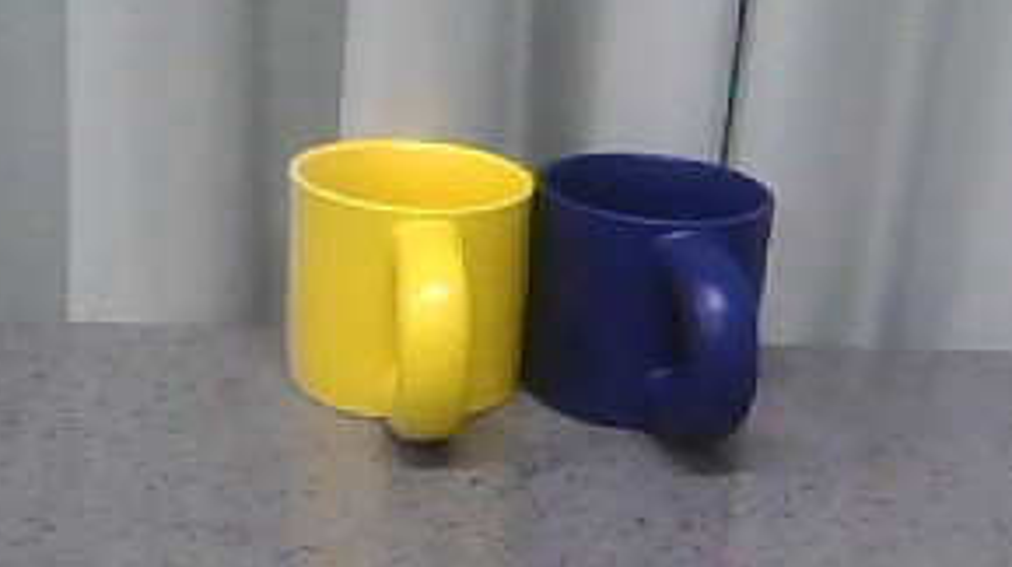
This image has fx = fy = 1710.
The real width of the yellow mug at 411,229 is roughly 82 mm.
The Euclidean distance from the blue mug at 653,243 to the yellow mug at 411,229 measures 83 mm.
The scene depth at the blue mug at 653,243 is 589 mm.
The yellow mug at 411,229 is at a depth of 575 mm.
